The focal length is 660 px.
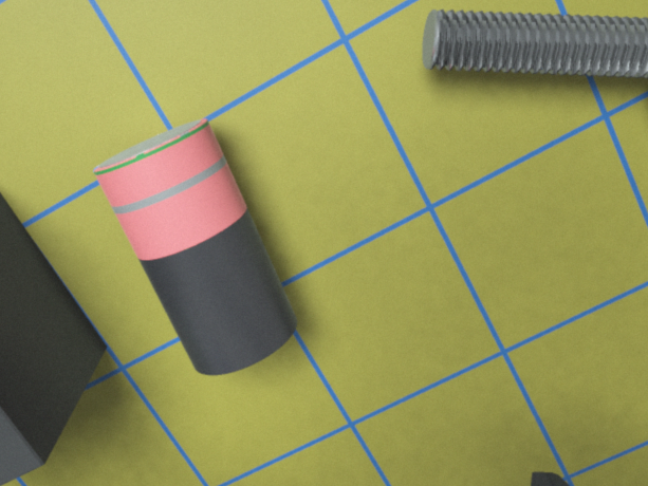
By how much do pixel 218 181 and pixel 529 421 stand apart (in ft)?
0.347

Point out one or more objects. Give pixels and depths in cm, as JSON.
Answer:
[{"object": "bolt", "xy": [593, 47], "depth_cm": 13.3}, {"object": "battery", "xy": [199, 247], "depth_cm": 13.1}]

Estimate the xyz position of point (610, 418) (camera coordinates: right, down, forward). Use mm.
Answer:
(75, 46, 180)

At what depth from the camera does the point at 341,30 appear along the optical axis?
0.475 feet

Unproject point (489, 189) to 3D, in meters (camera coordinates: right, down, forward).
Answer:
(0.038, -0.012, 0.158)

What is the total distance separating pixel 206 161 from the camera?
131 millimetres

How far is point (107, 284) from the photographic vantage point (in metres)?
0.159

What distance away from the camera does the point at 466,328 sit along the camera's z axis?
169mm

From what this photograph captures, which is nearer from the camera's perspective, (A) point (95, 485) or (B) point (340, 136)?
(B) point (340, 136)

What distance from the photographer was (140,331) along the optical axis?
164 millimetres

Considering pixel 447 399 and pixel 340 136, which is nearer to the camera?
pixel 340 136

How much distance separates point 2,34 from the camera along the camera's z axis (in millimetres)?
140

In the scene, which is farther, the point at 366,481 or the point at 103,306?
the point at 366,481

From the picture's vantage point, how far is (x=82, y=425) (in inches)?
6.73

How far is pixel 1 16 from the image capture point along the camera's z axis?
139 millimetres

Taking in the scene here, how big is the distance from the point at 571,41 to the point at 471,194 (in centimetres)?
4.0

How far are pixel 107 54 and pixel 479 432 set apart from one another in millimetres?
132

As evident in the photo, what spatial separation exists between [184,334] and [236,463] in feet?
0.179
